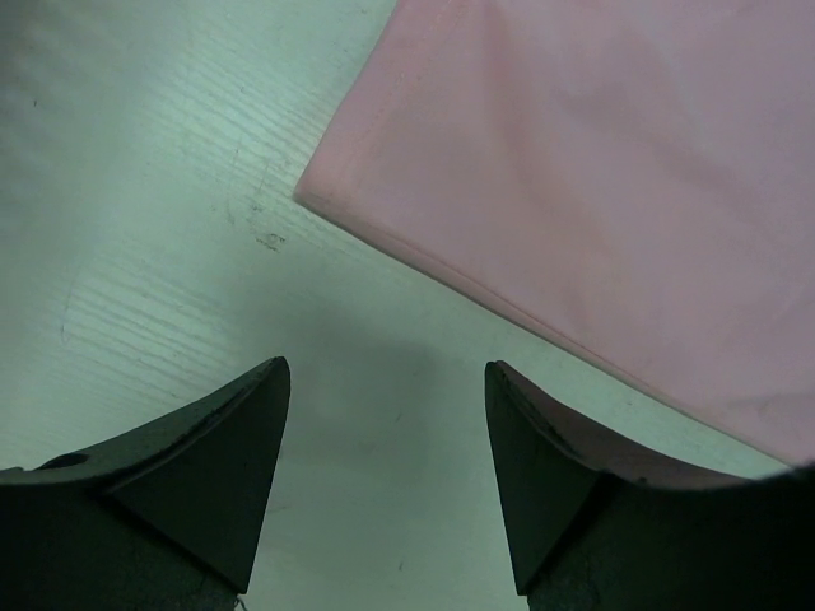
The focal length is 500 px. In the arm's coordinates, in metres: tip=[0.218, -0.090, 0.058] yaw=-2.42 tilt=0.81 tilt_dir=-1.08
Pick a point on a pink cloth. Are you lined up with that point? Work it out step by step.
Pink cloth: at (592, 164)
Where the gripper would land if it went straight down: (365, 343)
Error right in the image ≈ 0.091 m
Error up in the image ≈ 0.072 m
Image right, in the arm's axes = (cos(yaw), sin(yaw)) = (cos(-2.42), sin(-2.42)) = (-0.751, -0.661)
Image up, in the arm's axes = (-sin(yaw), cos(yaw)) = (0.661, -0.751)
Move = error right × image right + error up × image up = 0.091 × (-0.751, -0.661) + 0.072 × (0.661, -0.751) = (-0.021, -0.114) m
Goal = tip + move = (0.218, -0.090) + (-0.021, -0.114) = (0.197, -0.204) m
Distance to move = √((-0.021)² + (-0.114)²) = 0.116 m
Lined up (within 0.02 m)? 0.116 ≥ 0.02, so no
